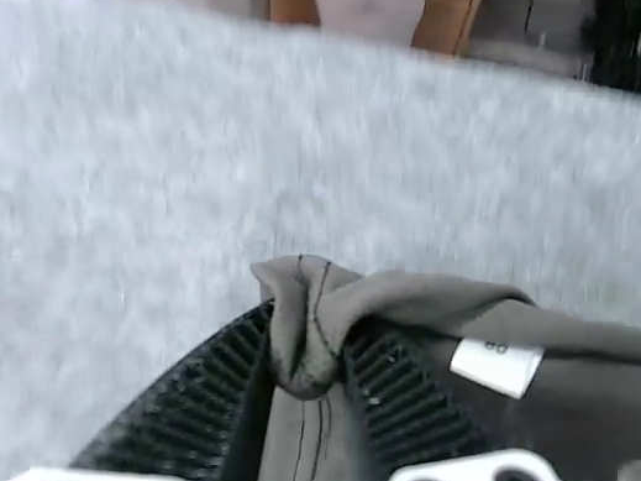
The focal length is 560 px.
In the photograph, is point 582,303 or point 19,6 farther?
point 19,6

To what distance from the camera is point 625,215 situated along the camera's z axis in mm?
242

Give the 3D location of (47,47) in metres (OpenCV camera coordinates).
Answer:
(-0.135, -0.095, 0.277)

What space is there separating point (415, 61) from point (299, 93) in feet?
0.20

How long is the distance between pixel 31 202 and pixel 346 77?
15.3cm

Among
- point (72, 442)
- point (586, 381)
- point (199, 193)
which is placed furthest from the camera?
point (199, 193)

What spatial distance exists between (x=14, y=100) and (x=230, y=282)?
0.14m

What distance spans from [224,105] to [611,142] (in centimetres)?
18.0

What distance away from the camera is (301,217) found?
247mm

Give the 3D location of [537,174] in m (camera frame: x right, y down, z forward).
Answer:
(0.097, -0.029, 0.250)

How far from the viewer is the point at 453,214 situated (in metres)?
0.24

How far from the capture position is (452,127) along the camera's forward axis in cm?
25.9

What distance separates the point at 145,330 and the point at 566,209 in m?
0.18

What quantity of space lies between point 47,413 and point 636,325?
232 mm

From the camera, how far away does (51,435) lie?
8.51 inches

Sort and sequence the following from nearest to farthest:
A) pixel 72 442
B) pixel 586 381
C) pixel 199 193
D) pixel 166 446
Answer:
pixel 166 446, pixel 586 381, pixel 72 442, pixel 199 193

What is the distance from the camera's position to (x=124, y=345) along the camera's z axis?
0.23 metres

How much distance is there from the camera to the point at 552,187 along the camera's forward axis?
0.812ft

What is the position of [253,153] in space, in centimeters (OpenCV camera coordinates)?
(-3.0, -4.0, 25.6)

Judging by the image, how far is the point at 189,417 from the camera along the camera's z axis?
91 millimetres

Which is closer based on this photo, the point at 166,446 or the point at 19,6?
the point at 166,446

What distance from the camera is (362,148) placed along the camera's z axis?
256 mm

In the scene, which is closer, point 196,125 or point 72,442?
point 72,442
